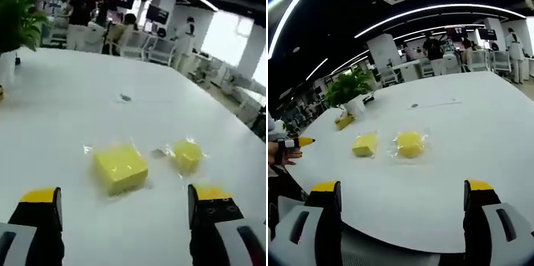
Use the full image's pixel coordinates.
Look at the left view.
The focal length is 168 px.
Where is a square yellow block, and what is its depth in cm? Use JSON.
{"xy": [120, 167], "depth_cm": 29.3}
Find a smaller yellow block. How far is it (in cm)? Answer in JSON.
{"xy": [187, 155], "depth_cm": 38.0}
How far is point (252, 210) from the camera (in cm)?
29.5
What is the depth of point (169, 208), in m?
0.280
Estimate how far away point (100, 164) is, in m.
0.289
